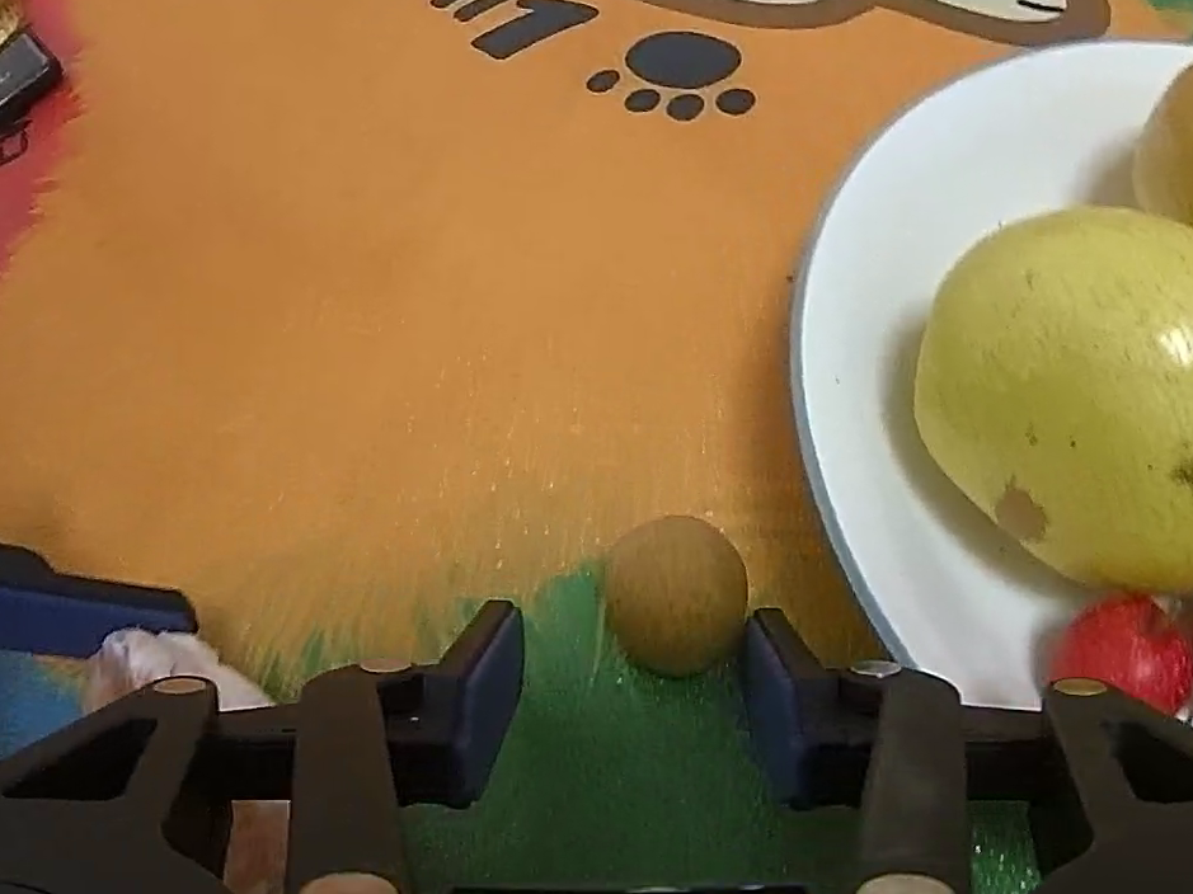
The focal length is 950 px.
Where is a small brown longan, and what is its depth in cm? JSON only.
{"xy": [676, 588], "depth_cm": 15.8}
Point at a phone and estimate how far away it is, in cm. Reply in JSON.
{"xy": [19, 71], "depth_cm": 35.2}
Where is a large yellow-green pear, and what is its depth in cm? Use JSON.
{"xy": [1113, 387], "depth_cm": 12.6}
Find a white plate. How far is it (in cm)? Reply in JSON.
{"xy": [1000, 611], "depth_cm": 15.3}
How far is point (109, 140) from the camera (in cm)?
31.9
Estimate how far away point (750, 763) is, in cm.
15.8
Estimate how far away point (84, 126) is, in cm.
33.0
